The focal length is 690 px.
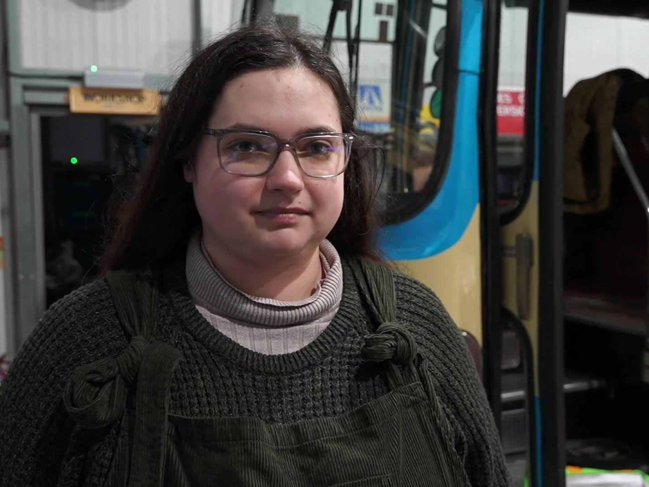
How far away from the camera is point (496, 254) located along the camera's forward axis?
2.32m

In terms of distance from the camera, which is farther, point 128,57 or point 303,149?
point 128,57

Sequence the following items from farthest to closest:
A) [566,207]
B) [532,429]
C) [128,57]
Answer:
[128,57] → [566,207] → [532,429]

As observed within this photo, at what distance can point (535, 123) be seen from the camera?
218cm

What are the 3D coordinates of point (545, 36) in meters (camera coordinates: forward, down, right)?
(2.14, -0.65, 0.70)

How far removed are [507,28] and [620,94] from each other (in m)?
1.06

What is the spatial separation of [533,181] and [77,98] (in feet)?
15.7

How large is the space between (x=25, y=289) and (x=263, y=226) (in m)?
5.55

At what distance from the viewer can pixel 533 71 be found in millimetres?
2180

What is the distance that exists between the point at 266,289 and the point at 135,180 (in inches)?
18.5

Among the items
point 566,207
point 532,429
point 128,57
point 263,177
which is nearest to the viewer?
point 263,177

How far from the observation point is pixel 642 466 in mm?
2723

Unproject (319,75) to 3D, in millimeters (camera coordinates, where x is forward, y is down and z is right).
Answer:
(1162, -283, -8)

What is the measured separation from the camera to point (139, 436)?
1.04 meters

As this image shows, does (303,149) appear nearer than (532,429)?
Yes

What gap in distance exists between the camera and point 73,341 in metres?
1.14

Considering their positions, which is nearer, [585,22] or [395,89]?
[395,89]

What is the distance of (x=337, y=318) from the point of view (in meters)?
1.21

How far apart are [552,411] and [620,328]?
0.94 meters

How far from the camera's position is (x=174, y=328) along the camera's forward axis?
116 centimetres

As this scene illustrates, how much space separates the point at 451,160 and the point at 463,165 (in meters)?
0.04

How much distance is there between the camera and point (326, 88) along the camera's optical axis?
3.82 ft

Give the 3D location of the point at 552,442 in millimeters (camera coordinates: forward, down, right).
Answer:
(2152, 631, 724)
